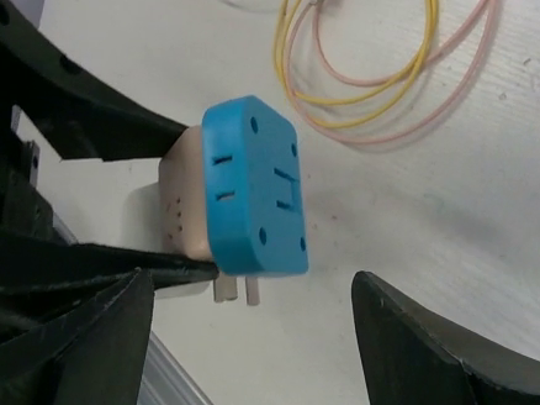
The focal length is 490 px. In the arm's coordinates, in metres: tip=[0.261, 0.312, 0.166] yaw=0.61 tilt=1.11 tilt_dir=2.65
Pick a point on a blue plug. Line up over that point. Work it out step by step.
Blue plug: at (250, 143)
Going straight down, the gripper lands at: (445, 267)
Gap right in the picture ≈ -0.008 m
Gap up in the picture ≈ 0.046 m
Picture right, in the arm's axes = (cos(yaw), sin(yaw)) = (cos(0.61), sin(0.61)) = (0.820, 0.573)
Picture up, in the arm's axes = (-sin(yaw), cos(yaw)) = (-0.573, 0.820)
Move = gap right * picture right + gap up * picture up = -0.008 * (0.820, 0.573) + 0.046 * (-0.573, 0.820) = (-0.033, 0.033) m
New position = tip + move = (0.261, 0.312) + (-0.033, 0.033) = (0.228, 0.345) m
Distance to move = sqrt((-0.033)^2 + 0.033^2) = 0.047 m
Lined up before the move (within 0.02 m)? 0.047 >= 0.02, so no
